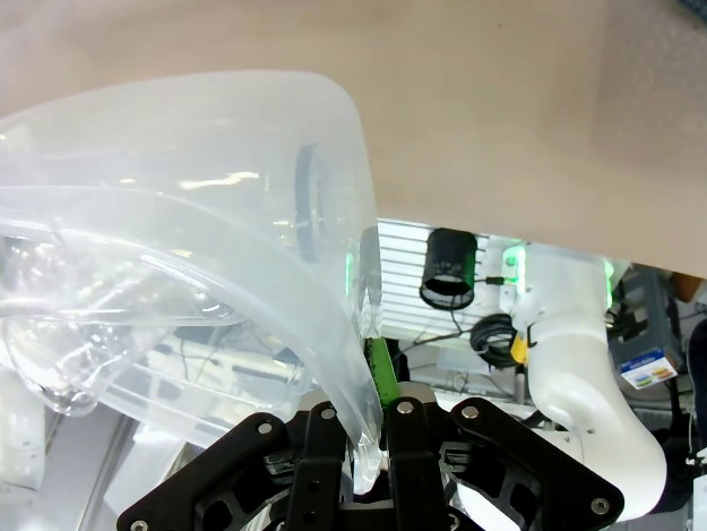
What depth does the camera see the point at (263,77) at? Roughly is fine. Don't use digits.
Thirty-two centimetres
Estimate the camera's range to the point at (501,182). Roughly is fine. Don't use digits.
Thirty-six centimetres
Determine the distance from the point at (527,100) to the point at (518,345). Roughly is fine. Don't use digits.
Fifty-one centimetres
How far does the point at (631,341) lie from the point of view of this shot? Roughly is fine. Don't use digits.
One hundred thirty-seven centimetres
